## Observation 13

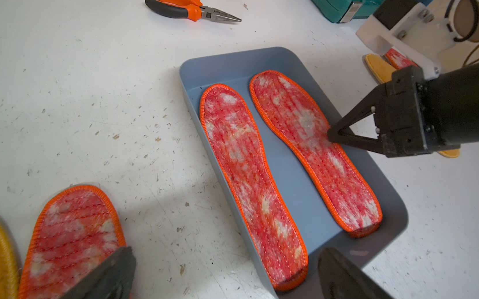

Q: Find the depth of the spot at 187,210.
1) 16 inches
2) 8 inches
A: 2)
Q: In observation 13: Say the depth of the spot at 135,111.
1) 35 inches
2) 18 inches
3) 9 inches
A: 3)
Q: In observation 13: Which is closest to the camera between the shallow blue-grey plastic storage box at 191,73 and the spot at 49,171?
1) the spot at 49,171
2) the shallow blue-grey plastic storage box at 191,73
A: 1)
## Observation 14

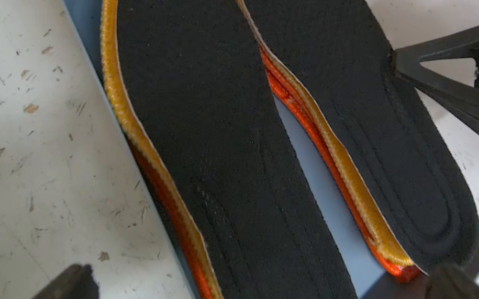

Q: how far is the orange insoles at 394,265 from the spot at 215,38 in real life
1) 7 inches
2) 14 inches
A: 1)
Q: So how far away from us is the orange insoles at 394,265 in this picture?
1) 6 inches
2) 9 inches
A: 2)
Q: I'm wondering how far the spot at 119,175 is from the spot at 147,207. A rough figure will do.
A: 1 inch.
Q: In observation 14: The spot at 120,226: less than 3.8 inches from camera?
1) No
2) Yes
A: 1)
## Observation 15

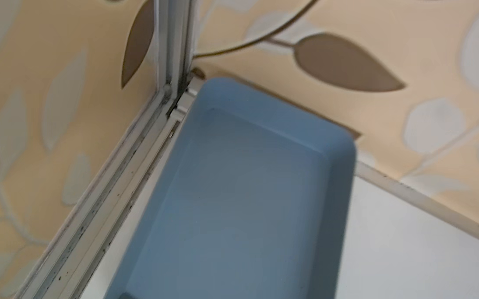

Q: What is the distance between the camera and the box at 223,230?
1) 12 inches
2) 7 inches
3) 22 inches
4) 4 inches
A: 1)
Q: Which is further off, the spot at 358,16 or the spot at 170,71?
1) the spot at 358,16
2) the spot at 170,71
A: 2)
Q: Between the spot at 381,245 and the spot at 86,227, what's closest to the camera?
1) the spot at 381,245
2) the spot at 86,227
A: 2)
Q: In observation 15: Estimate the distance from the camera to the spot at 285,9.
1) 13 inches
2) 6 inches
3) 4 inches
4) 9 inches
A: 1)
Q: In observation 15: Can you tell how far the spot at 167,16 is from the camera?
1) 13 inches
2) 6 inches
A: 1)
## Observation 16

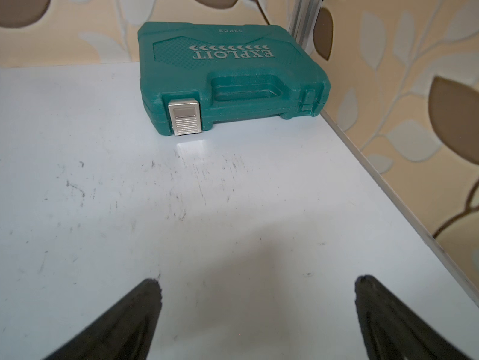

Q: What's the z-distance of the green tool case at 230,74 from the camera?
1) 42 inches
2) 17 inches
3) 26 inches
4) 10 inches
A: 4)
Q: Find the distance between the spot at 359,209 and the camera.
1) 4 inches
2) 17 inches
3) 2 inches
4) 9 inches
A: 4)
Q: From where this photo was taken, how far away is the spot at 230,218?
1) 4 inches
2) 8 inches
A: 2)
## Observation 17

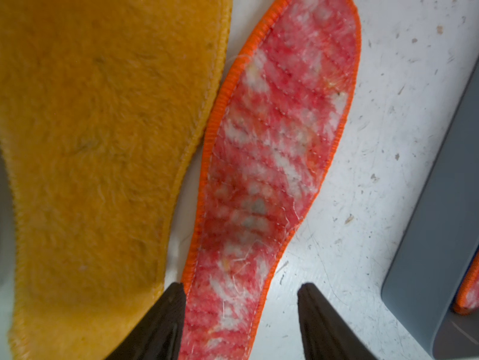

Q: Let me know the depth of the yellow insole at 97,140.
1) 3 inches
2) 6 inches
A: 1)
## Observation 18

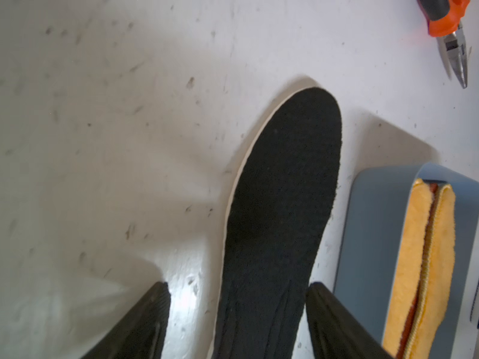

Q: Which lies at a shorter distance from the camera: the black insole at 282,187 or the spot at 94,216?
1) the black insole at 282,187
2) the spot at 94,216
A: 2)
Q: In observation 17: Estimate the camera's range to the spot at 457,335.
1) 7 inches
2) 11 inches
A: 1)
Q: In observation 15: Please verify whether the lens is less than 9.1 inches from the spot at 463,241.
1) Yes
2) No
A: 2)
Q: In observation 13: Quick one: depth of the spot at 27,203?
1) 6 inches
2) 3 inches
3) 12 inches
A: 1)
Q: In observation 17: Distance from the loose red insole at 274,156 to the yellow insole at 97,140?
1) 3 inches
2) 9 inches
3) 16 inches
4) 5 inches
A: 1)
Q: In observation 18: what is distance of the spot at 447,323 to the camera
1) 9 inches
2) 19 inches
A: 1)
